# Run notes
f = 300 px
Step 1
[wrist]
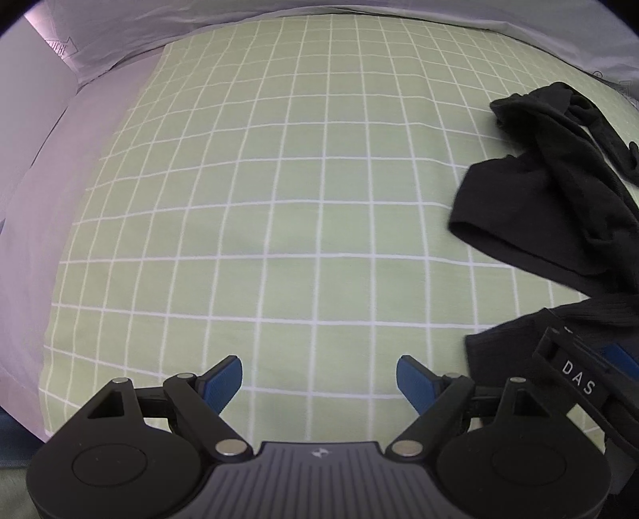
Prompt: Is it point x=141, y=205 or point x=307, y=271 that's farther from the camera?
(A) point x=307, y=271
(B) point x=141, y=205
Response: (B)

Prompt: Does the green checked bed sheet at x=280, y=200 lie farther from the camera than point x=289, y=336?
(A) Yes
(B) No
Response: (A)

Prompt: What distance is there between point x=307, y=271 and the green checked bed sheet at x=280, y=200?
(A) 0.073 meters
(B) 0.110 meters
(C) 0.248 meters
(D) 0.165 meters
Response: (A)

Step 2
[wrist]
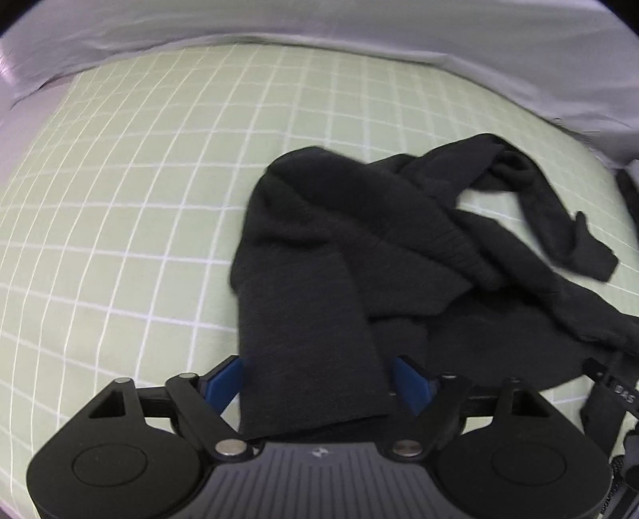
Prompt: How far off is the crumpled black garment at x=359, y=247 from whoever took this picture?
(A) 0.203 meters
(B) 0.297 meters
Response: (A)

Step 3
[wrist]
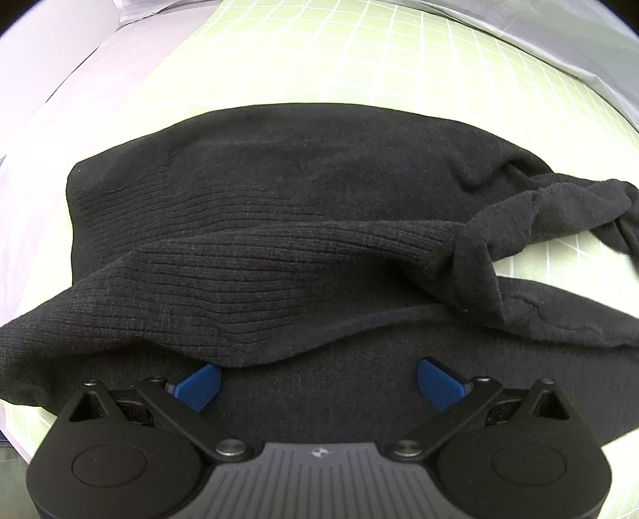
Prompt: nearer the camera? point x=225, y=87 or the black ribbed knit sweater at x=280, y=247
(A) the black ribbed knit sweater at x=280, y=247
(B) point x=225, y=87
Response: (A)

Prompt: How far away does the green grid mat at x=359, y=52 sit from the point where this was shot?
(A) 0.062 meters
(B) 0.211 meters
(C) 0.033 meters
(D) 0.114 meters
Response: (B)

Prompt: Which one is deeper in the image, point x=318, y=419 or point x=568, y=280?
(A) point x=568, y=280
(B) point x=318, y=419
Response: (A)

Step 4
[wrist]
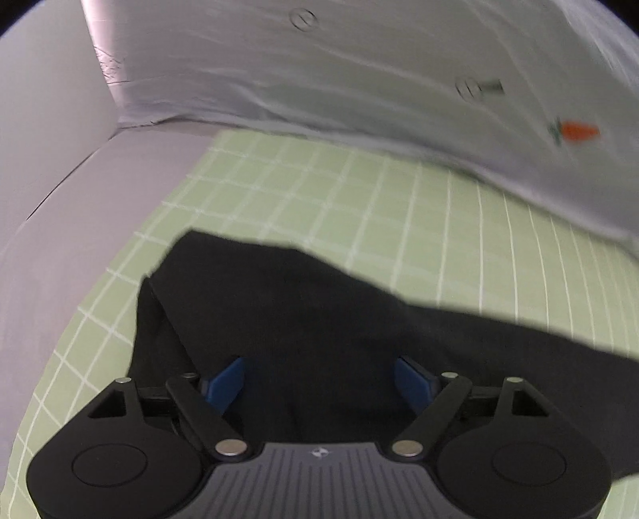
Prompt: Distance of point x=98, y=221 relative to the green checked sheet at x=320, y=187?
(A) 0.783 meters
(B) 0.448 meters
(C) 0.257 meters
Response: (C)

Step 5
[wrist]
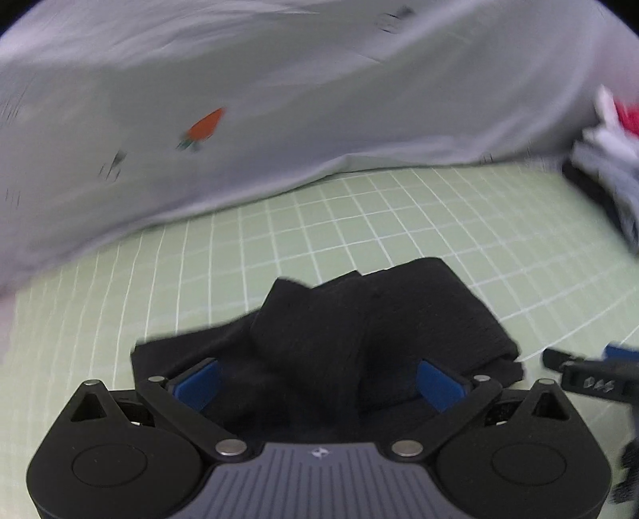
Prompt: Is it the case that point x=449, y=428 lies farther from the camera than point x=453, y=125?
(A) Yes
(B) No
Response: (B)

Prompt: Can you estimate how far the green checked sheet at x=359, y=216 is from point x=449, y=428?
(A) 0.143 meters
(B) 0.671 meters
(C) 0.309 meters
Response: (C)

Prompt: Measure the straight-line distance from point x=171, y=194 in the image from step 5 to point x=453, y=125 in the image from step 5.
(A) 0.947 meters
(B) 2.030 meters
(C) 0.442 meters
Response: (C)

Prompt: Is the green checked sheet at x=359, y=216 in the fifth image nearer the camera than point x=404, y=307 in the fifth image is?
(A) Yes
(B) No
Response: (B)

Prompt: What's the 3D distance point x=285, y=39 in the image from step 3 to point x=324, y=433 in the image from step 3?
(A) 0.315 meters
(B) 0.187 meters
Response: (A)

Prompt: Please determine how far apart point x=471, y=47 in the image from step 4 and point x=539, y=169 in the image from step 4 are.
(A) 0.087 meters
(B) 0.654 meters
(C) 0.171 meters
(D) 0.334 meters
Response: (C)

